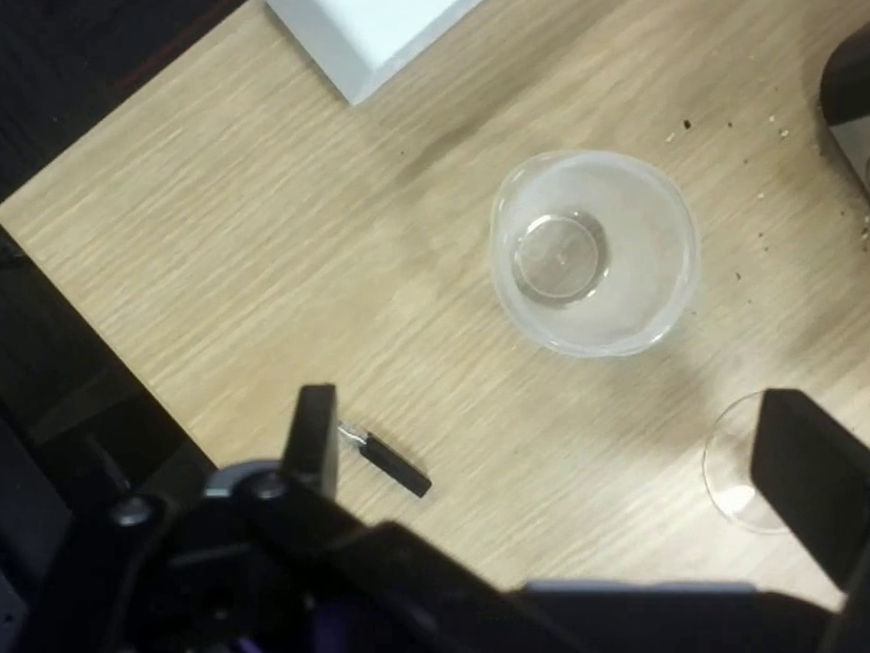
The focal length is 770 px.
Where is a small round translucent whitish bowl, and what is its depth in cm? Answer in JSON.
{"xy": [593, 244], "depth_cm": 39.6}
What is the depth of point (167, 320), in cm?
39.2
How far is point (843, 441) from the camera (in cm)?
13.3
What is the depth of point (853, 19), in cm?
42.4
